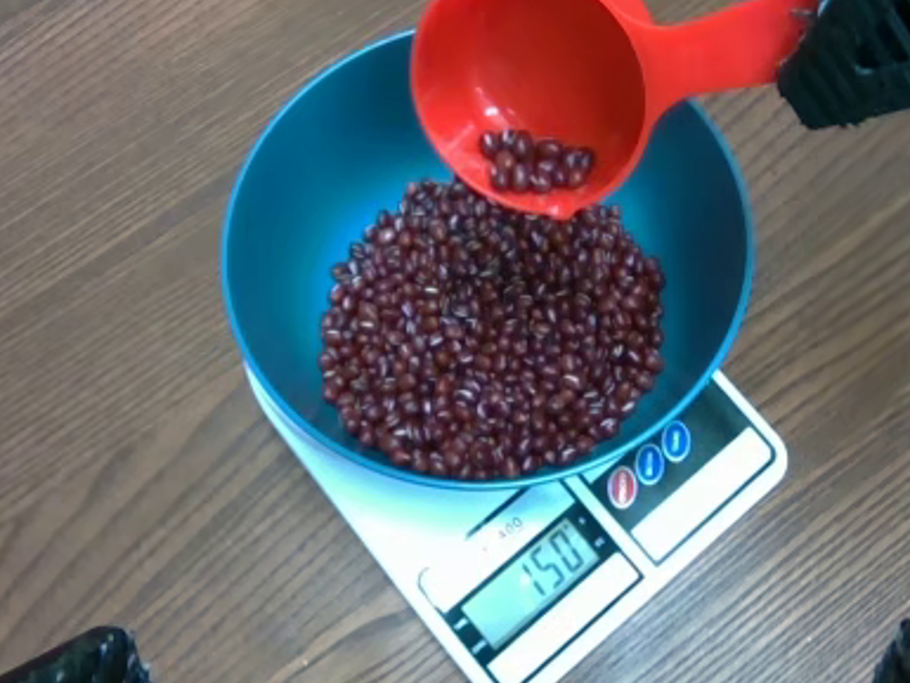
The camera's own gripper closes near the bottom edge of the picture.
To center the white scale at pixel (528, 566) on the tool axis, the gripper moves 0.004 meters right and 0.112 meters down.
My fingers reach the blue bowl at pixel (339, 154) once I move 0.067 meters left, 0.028 meters up and 0.230 meters forward.
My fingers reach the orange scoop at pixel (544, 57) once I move 0.007 meters right, 0.065 meters up and 0.140 meters forward.
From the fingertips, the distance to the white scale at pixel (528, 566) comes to 0.199 meters.
